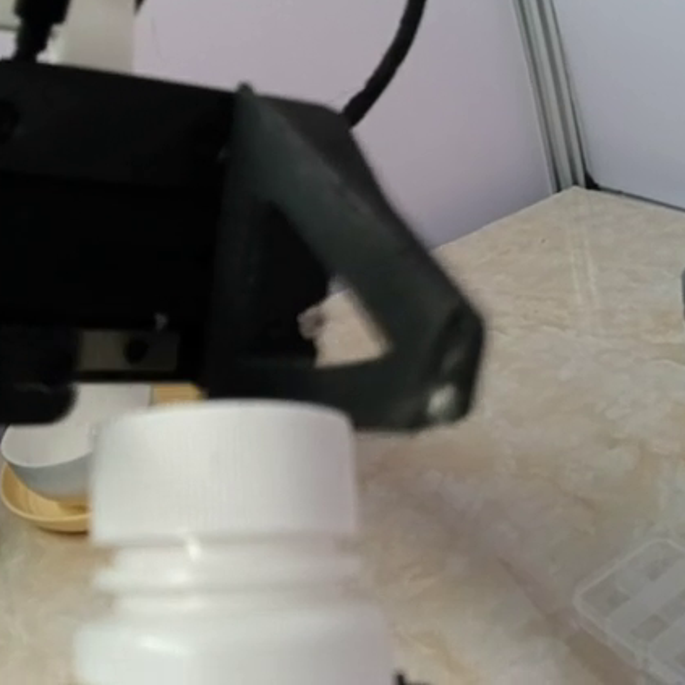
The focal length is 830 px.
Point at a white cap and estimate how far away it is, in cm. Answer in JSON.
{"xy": [211, 467], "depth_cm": 7.5}
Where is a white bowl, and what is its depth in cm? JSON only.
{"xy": [63, 475], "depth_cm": 54.5}
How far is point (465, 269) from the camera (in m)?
0.779
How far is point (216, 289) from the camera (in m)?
0.161
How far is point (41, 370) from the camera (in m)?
0.149
